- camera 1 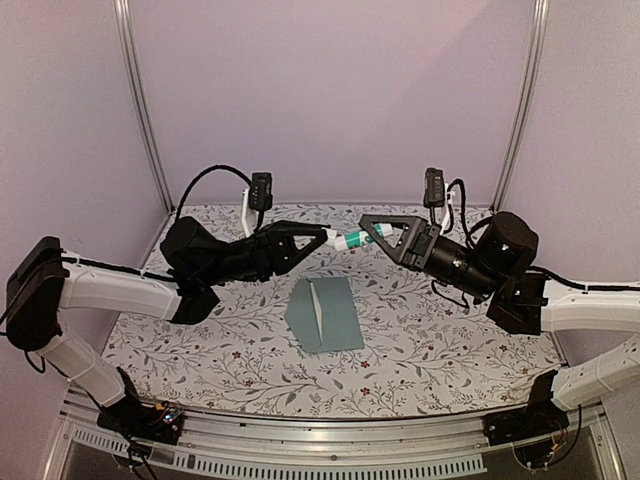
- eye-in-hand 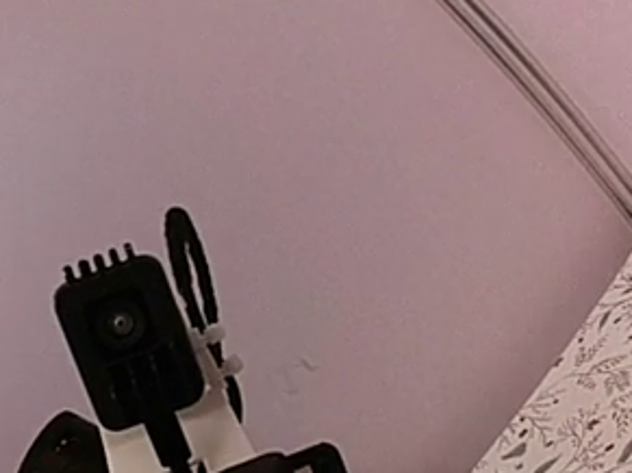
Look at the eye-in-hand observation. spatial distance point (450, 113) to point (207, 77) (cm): 29
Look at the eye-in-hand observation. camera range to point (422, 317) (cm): 81
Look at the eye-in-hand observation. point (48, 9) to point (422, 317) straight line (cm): 52
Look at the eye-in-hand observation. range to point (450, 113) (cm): 85
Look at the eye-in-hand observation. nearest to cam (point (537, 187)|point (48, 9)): point (48, 9)
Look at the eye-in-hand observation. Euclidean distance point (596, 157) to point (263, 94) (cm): 42
